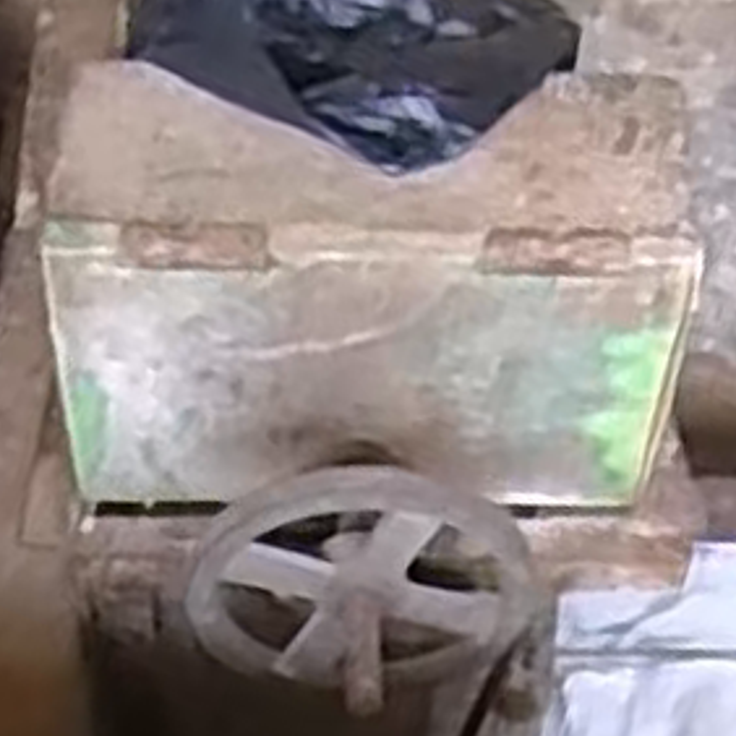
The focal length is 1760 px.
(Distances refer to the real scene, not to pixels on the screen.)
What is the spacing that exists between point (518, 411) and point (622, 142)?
16.7 centimetres

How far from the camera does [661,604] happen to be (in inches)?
68.91

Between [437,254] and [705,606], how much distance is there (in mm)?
886

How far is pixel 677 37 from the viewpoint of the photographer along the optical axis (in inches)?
69.03

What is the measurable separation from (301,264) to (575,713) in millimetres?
903

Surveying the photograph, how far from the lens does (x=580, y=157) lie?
96.5 cm

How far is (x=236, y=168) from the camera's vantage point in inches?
37.66

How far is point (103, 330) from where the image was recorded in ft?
3.225

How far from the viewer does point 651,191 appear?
95.0 centimetres

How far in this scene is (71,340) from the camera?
0.989 metres

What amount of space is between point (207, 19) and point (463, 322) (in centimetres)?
21.2

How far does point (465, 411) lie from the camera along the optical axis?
102.7cm

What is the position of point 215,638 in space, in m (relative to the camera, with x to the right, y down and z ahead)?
(-0.090, 0.158, 1.021)

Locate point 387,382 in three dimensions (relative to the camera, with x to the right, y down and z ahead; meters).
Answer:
(0.011, 0.009, 1.016)

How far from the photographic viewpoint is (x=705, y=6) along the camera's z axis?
174.4 centimetres

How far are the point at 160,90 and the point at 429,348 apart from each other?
8.13 inches

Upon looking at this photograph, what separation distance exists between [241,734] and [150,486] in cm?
20.8

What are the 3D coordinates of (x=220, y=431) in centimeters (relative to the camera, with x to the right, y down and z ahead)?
(-8.7, 3.8, 104.4)
